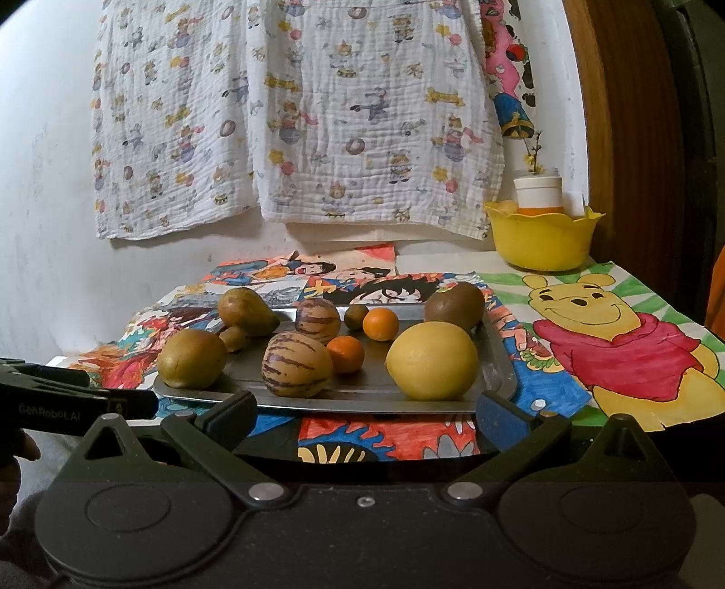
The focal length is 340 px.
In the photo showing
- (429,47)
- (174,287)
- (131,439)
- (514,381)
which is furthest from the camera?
(174,287)

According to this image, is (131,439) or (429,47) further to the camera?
(429,47)

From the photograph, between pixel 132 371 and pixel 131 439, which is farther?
pixel 132 371

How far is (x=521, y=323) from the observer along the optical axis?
32.4 cm

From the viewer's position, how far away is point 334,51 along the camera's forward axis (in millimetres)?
500

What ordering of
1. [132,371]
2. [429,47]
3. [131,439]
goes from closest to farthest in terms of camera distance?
1. [131,439]
2. [132,371]
3. [429,47]

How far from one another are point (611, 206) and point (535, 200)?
6.20 inches

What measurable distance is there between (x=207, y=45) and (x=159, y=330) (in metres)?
0.623

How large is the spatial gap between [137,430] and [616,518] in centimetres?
11.2

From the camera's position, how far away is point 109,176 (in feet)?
2.043

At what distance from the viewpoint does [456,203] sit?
0.587 m

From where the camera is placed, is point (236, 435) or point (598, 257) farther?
point (598, 257)

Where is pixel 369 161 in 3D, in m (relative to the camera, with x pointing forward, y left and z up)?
(0.581, -0.004, 0.276)

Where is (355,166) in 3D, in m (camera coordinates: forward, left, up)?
(0.585, 0.020, 0.267)

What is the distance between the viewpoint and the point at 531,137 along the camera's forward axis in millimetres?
544

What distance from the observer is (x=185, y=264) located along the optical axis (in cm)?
71.6

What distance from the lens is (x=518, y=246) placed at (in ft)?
1.571

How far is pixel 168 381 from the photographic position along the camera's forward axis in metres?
0.244

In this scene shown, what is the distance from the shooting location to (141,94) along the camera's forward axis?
0.543m

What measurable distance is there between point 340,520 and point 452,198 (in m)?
0.610

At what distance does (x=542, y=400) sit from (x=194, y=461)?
203 mm

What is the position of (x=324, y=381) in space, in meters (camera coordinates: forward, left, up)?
(0.241, 0.031, -0.050)

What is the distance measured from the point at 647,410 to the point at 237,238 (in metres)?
0.740
